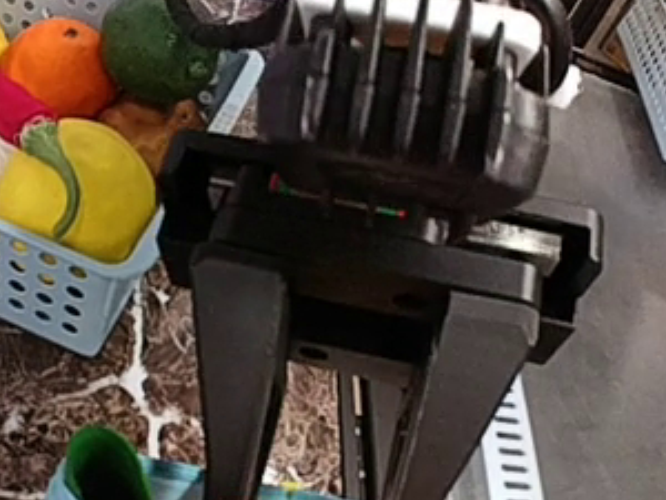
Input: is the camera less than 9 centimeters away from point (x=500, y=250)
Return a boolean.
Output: false
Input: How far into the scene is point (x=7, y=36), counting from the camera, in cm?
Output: 47.4 centimeters
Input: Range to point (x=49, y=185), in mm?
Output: 309 millimeters
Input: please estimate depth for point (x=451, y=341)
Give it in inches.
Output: 5.9 inches
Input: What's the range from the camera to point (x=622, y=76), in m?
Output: 0.843 meters
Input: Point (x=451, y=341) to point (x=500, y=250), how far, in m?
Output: 0.026 meters
